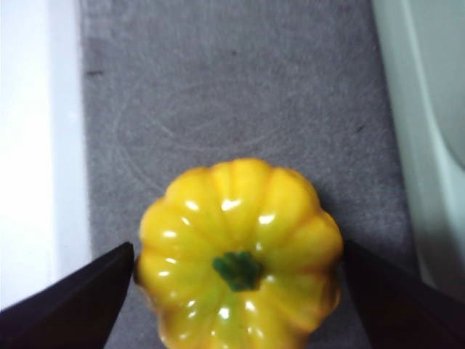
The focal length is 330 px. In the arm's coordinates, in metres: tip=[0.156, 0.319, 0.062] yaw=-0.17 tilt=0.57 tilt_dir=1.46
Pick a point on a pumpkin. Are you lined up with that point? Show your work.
Pumpkin: at (247, 211)
Going straight down, the gripper lands at: (240, 252)
Offset right in the picture ~ 0.003 m
Offset up in the picture ~ 0.015 m
Picture right, in the arm's axes = (cos(yaw), sin(yaw)) = (cos(-0.17), sin(-0.17)) = (0.986, -0.169)
Picture up, in the arm's axes = (-sin(yaw), cos(yaw)) = (0.169, 0.986)
Move = offset right * picture right + offset up * picture up = 0.003 * (0.986, -0.169) + 0.015 * (0.169, 0.986) = (0.005, 0.014) m
New position = tip + move = (0.156, 0.319) + (0.005, 0.014) = (0.161, 0.333) m
Length of the move = sqrt(0.005**2 + 0.014**2) = 0.015 m
Lined up (within 0.02 m)? 0.015 < 0.02, so yes
